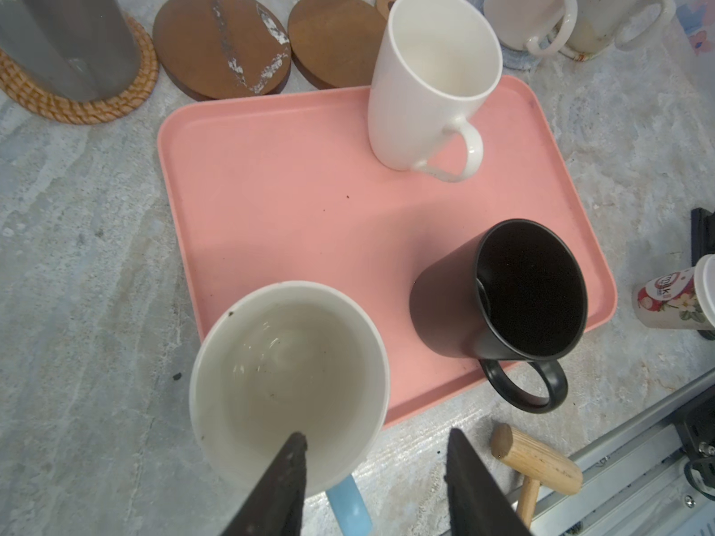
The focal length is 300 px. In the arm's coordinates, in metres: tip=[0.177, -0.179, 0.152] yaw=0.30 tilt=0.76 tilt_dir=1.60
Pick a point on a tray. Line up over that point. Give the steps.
Tray: pixel (286, 202)
Spot straight below the gripper: (321, 398)
Error right in the picture ≈ -0.035 m
Error up in the picture ≈ 0.146 m
Picture right, in the arm's axes = (cos(yaw), sin(yaw)) = (cos(0.30), sin(0.30)) = (0.955, 0.296)
Picture up, in the arm's axes = (-sin(yaw), cos(yaw)) = (-0.296, 0.955)
Move = error right × picture right + error up × picture up = -0.035 × (0.955, 0.296) + 0.146 × (-0.296, 0.955) = (-0.077, 0.129) m
Goal = tip + move = (0.177, -0.179) + (-0.077, 0.129) = (0.100, -0.050) m
Distance to move = √((-0.077)² + 0.129²) = 0.150 m
Lined up to begin with (within 0.02 m)? 0.150 ≥ 0.02, so no
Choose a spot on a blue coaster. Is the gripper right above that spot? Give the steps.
Blue coaster: pixel (519, 60)
Spot straight below the gripper: (321, 398)
Error right in the picture ≈ 0.221 m
Error up in the picture ≈ 0.350 m
Picture right, in the arm's axes = (cos(yaw), sin(yaw)) = (cos(0.30), sin(0.30)) = (0.955, 0.296)
Picture up, in the arm's axes = (-sin(yaw), cos(yaw)) = (-0.296, 0.955)
Move = error right × picture right + error up × picture up = 0.221 × (0.955, 0.296) + 0.350 × (-0.296, 0.955) = (0.107, 0.400) m
Goal = tip + move = (0.177, -0.179) + (0.107, 0.400) = (0.284, 0.221) m
Distance to move = √(0.107² + 0.400²) = 0.414 m
Lined up (within 0.02 m)? 0.414 ≥ 0.02, so no
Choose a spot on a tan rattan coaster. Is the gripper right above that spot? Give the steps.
Tan rattan coaster: pixel (39, 101)
Spot straight below the gripper: (321, 398)
Error right in the picture ≈ -0.211 m
Error up in the picture ≈ 0.196 m
Picture right, in the arm's axes = (cos(yaw), sin(yaw)) = (cos(0.30), sin(0.30)) = (0.955, 0.296)
Picture up, in the arm's axes = (-sin(yaw), cos(yaw)) = (-0.296, 0.955)
Move = error right × picture right + error up × picture up = -0.211 × (0.955, 0.296) + 0.196 × (-0.296, 0.955) = (-0.260, 0.125) m
Goal = tip + move = (0.177, -0.179) + (-0.260, 0.125) = (-0.083, -0.054) m
Distance to move = √((-0.260)² + 0.125²) = 0.288 m
Lined up (within 0.02 m)? 0.288 ≥ 0.02, so no
